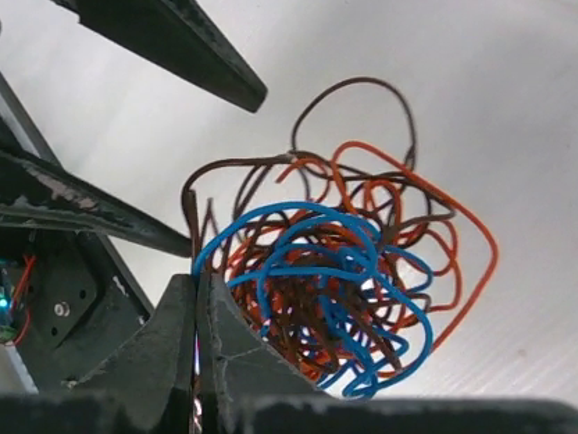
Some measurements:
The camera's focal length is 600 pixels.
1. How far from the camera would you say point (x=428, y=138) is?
30.5 cm
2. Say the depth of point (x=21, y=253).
41.7 cm
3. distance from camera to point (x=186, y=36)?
14.9 cm
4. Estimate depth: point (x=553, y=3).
28.3 cm
